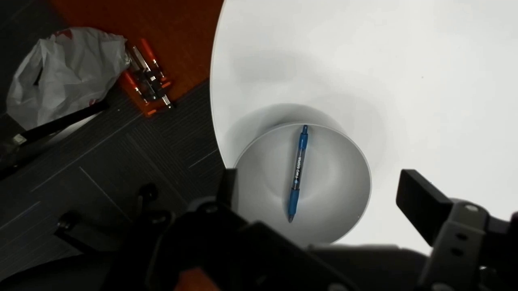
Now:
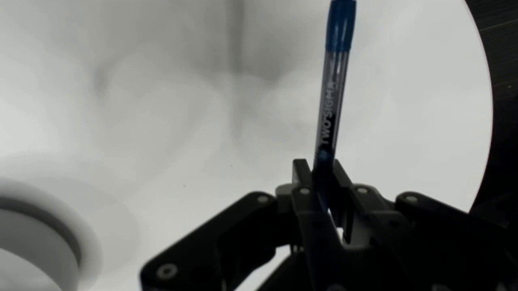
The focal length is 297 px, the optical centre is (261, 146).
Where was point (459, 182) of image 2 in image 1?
out of view
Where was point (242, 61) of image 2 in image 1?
out of view
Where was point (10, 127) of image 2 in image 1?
[301, 56]
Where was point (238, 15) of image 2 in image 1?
out of view
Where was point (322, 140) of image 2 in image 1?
moved
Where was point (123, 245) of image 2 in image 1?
[374, 152]
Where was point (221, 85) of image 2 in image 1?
out of view
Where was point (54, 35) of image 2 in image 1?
out of view
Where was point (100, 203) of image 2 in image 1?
[358, 112]
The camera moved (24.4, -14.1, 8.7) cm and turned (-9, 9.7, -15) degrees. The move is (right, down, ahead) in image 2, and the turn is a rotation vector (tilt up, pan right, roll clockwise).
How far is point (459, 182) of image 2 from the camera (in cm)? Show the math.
Match in image 1: out of view, so can't triangulate
Estimated depth ≈ 32.3 cm
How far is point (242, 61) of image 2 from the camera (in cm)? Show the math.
Match in image 1: out of view, so can't triangulate
Estimated depth ≈ 24.6 cm
